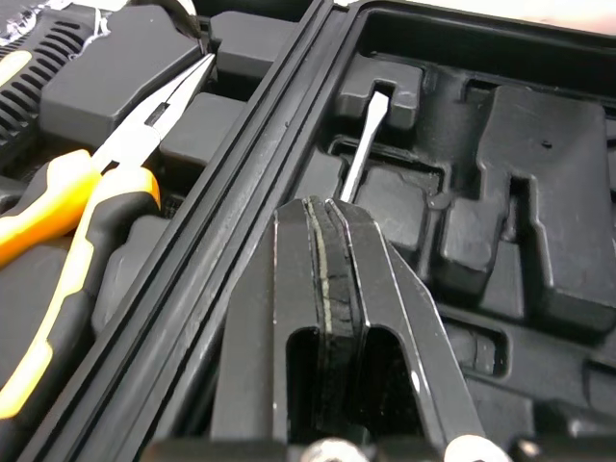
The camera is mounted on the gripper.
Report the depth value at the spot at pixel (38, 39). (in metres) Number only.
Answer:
0.160
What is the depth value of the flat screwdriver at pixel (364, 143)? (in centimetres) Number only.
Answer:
13.1
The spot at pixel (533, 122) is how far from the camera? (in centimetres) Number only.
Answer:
14.1
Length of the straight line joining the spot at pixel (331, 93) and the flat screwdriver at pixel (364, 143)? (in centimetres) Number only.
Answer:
2.4
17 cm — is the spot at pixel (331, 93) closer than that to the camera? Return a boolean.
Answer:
True
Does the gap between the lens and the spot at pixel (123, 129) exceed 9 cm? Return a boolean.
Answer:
True
